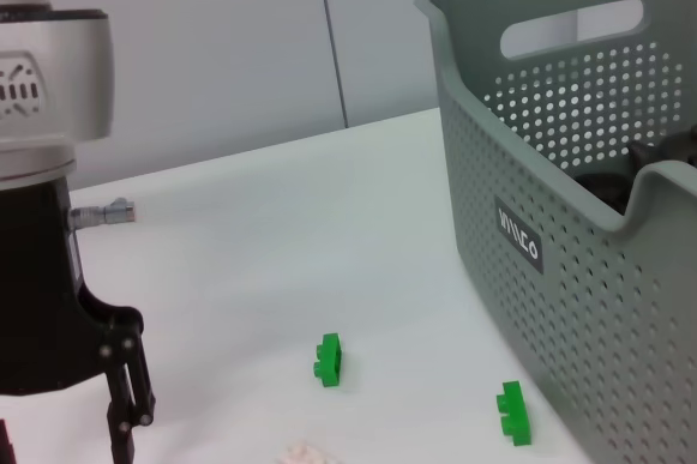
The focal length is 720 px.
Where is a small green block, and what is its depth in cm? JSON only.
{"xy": [329, 350], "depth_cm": 44.2}
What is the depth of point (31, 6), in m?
0.309
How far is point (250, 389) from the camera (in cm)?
44.2
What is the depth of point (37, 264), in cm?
31.7
